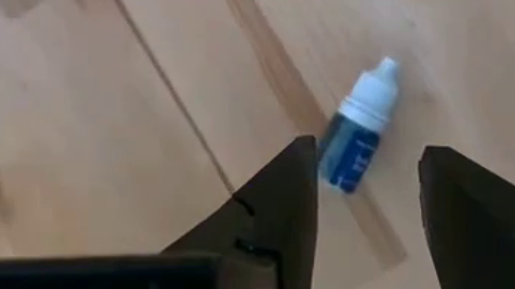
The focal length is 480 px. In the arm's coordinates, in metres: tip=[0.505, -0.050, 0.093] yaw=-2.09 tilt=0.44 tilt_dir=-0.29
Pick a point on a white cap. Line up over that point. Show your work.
White cap: pixel (366, 106)
Spot straight below the gripper: (377, 144)
Error right in the image ~ -0.004 m
Error up in the image ~ 0.013 m
Image right, in the arm's axes = (cos(yaw), sin(yaw)) = (cos(-2.09), sin(-2.09)) = (-0.496, -0.868)
Image up, in the arm's axes = (-sin(yaw), cos(yaw)) = (0.868, -0.496)
Move = error right * image right + error up * image up = -0.004 * (-0.496, -0.868) + 0.013 * (0.868, -0.496) = (0.013, -0.003) m
Goal = tip + move = (0.505, -0.050) + (0.013, -0.003) = (0.518, -0.053) m
Length of the move = sqrt(0.013**2 + (-0.003)**2) = 0.013 m
Lined up before the move (within 0.02 m)? 0.013 < 0.02, so yes
